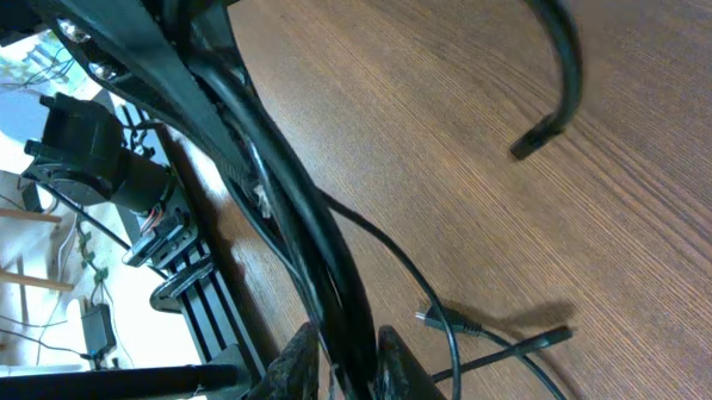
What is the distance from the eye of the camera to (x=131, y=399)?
25.0cm

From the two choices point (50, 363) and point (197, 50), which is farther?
point (50, 363)

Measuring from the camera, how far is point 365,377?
0.316 ft

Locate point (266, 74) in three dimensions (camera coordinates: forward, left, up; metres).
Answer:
(0.506, 0.117, 0.165)

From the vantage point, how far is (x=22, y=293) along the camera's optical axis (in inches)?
71.09

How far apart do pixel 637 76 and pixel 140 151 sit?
0.550 m

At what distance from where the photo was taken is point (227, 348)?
36.4 centimetres

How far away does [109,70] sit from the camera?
0.116 metres

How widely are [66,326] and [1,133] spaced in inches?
68.05

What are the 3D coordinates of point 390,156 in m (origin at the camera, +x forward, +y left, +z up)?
(0.395, -0.035, 0.044)

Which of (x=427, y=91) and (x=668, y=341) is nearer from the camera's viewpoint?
(x=668, y=341)

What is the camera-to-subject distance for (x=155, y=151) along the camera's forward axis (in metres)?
0.495

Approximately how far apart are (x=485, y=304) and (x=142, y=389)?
0.261 metres

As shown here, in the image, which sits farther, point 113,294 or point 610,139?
point 113,294

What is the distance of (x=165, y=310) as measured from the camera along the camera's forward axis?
16.37 inches

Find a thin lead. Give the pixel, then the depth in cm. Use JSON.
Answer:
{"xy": [432, 312], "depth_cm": 32.7}

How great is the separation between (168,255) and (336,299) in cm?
38.8

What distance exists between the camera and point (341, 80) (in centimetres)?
45.4
